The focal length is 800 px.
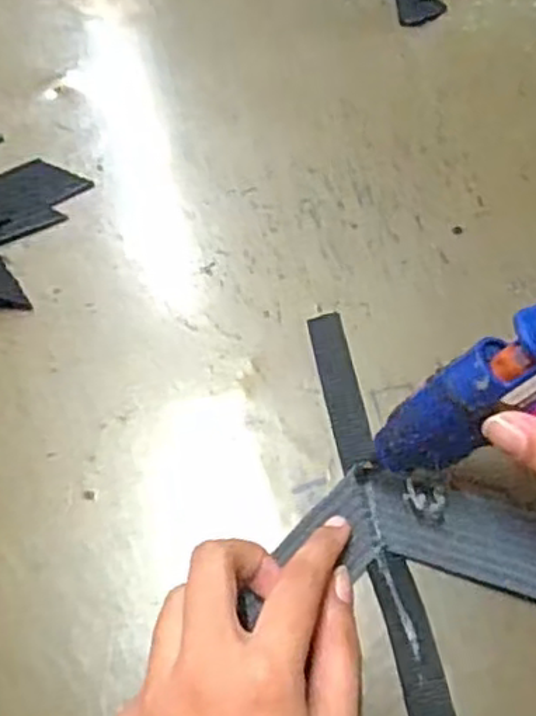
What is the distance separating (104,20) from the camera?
0.469 meters

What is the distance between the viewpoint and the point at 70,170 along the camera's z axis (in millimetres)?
422

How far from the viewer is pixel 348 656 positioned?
0.310 metres

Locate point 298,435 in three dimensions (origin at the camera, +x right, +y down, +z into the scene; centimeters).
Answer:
(1.4, 3.4, 36.0)

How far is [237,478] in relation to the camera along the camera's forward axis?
1.155ft

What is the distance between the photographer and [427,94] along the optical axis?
0.439 meters

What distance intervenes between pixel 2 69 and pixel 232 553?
31.0 cm

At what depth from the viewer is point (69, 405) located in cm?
36.4

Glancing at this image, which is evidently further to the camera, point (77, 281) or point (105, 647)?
point (77, 281)

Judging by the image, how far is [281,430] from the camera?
0.362 meters

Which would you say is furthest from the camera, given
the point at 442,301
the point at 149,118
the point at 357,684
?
the point at 149,118

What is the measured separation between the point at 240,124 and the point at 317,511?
0.218 m

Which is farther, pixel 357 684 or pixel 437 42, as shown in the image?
pixel 437 42

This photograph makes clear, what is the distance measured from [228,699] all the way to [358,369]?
157 mm

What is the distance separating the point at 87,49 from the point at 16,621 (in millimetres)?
310

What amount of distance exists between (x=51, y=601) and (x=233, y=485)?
8.5cm

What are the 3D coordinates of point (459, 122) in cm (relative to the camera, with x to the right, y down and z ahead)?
(10.7, -13.1, 43.1)

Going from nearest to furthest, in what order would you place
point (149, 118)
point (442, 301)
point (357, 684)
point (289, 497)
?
1. point (357, 684)
2. point (289, 497)
3. point (442, 301)
4. point (149, 118)

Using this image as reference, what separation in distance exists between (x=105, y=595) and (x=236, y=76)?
285 millimetres

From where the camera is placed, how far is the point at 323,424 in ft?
1.188

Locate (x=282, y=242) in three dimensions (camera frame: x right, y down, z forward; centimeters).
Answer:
(0.8, -5.9, 40.4)

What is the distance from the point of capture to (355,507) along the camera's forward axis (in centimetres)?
34.4

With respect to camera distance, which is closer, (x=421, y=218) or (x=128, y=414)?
(x=128, y=414)
